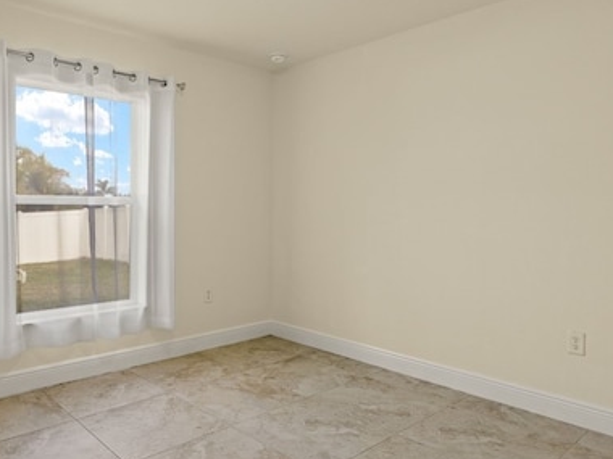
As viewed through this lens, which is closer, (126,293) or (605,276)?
(605,276)

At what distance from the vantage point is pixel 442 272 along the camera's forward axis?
342 centimetres

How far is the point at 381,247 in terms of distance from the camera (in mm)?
3718

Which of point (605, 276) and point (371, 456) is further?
point (605, 276)

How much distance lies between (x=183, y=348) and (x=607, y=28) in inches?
132

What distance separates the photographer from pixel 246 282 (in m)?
4.25

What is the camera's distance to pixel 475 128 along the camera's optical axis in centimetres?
324

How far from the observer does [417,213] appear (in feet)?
11.6

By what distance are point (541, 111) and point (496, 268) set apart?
946 mm

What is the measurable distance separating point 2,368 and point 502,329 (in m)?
3.07

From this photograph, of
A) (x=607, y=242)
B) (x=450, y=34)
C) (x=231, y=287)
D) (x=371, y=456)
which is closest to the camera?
(x=371, y=456)

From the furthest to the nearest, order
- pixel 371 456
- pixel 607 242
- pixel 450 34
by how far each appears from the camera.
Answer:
pixel 450 34
pixel 607 242
pixel 371 456

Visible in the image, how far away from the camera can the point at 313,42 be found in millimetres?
3662

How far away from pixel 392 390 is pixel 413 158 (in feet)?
5.14

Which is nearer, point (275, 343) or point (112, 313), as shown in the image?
point (112, 313)

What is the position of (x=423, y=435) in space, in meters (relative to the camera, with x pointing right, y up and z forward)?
(0.58, -1.06, 2.65)

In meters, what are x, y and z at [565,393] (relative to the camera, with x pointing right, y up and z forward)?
(1.39, -0.90, 2.95)

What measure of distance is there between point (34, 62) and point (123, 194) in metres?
1.02

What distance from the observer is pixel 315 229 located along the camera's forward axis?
4.14 m

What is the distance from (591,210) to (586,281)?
381mm

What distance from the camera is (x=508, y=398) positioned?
3136mm

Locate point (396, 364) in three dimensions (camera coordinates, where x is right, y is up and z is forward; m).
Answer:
(0.61, -0.97, 3.63)

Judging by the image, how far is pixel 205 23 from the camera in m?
3.16
